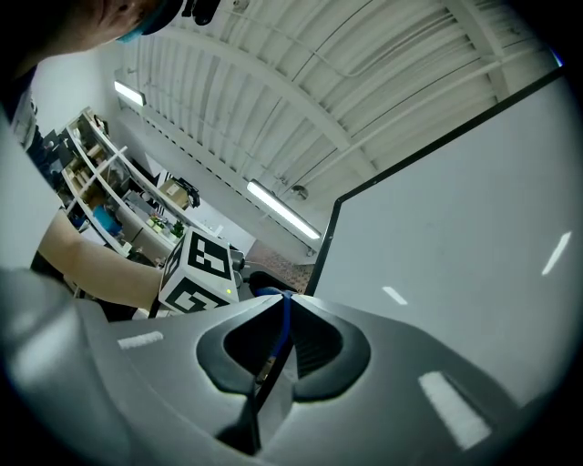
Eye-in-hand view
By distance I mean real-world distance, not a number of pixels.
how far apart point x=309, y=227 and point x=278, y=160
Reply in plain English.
The distance from point x=309, y=227 to point x=278, y=160 is 0.94 m.

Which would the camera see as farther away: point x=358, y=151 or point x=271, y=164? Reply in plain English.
Of point x=358, y=151 and point x=271, y=164, the one with the larger depth is point x=271, y=164.

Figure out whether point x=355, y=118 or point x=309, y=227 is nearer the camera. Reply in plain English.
Of point x=309, y=227 and point x=355, y=118, the camera is closer to point x=355, y=118.

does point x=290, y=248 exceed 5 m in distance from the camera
No

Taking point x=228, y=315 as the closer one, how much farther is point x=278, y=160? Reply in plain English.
Relative to point x=228, y=315, point x=278, y=160 is further back by 1.60 m.

